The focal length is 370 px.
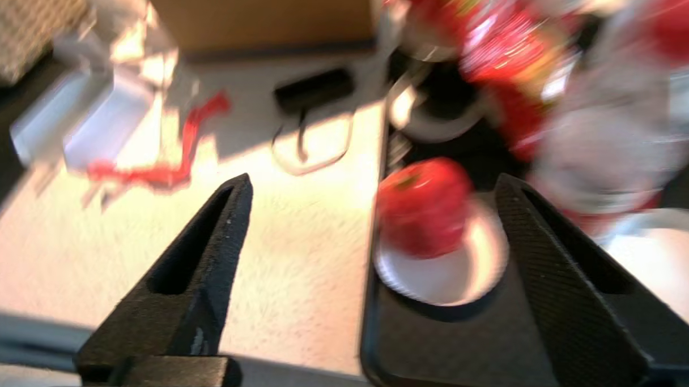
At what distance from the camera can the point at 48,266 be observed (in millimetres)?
389

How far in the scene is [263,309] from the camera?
13.26 inches

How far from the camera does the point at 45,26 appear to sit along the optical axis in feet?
1.894

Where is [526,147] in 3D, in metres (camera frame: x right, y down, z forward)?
(0.163, -0.042, 0.328)

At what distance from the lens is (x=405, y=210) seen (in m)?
0.279

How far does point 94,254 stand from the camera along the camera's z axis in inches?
15.27

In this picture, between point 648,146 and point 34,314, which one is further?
point 34,314

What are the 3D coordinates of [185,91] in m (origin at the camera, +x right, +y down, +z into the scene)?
(-0.220, -0.140, 0.505)

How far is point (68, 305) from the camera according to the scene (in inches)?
14.18

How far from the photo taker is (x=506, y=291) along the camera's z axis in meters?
0.302

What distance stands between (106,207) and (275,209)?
20.2cm

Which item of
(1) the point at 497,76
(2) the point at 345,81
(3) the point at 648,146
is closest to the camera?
(3) the point at 648,146

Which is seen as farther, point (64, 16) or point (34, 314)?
point (64, 16)

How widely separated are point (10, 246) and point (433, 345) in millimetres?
467

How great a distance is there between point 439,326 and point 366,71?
12.57 inches

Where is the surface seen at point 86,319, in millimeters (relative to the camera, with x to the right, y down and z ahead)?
(-247, 121, 348)

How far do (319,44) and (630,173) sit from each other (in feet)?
1.354

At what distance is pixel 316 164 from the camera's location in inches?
16.27

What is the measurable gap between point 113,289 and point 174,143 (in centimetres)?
18.7

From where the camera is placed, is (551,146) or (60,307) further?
(60,307)

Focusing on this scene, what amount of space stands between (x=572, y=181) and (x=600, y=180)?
0.61 inches

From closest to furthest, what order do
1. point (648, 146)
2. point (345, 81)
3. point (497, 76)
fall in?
point (648, 146) < point (497, 76) < point (345, 81)

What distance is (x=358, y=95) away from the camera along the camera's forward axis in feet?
1.482
